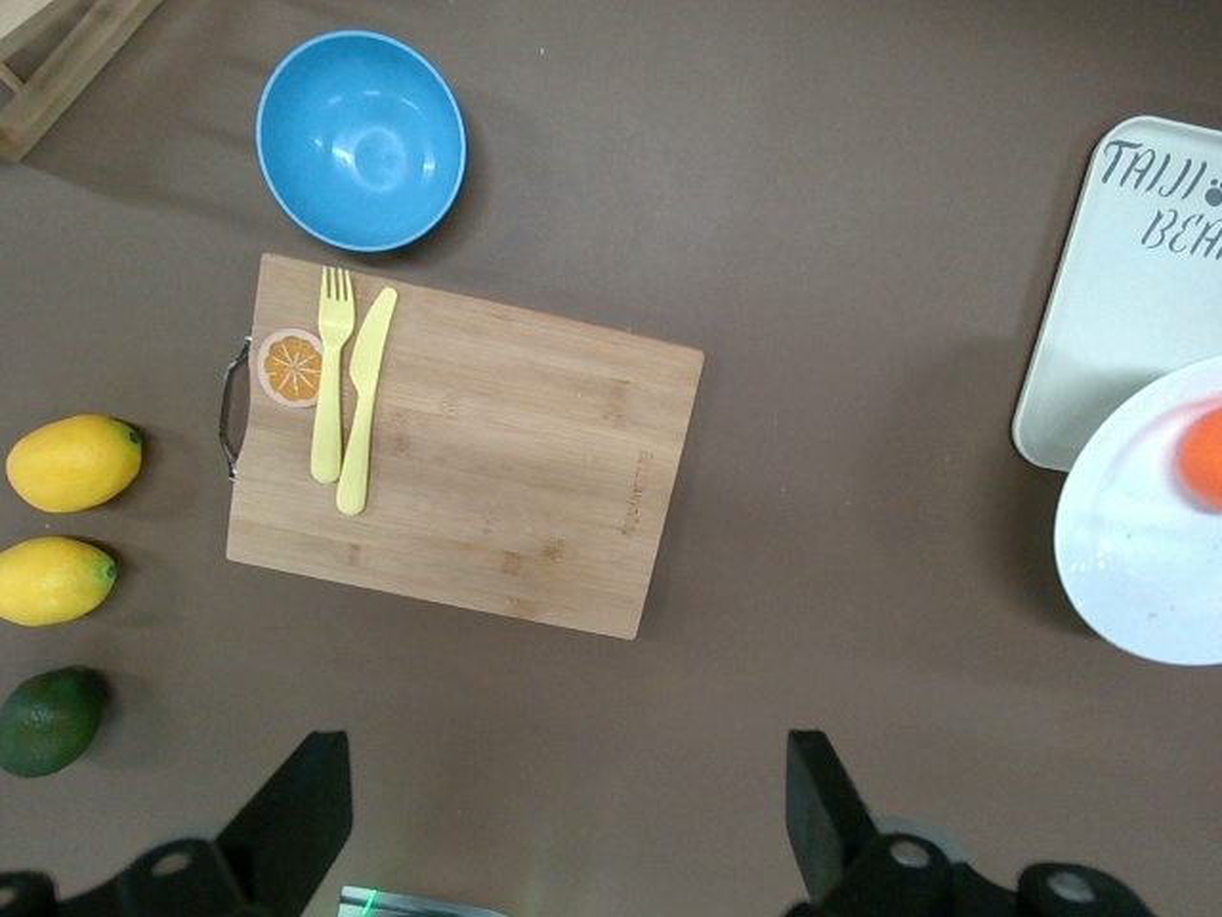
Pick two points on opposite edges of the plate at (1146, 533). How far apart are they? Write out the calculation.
True span ≈ 20.6 cm
Edge pixels: (1137, 392), (1137, 656)
Apparent span = 656 − 392 = 264 px
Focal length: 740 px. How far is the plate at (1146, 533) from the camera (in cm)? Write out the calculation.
Distance from the camera = focal length × true span / apparent span = 740 × 20.6 / 264 = 57.7 cm
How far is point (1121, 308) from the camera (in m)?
0.568
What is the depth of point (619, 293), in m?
0.557
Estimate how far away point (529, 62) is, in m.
0.523
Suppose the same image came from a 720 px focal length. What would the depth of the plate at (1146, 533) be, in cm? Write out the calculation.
Distance from the camera = focal length × true span / apparent span = 720 × 20.6 / 264 = 56.2 cm
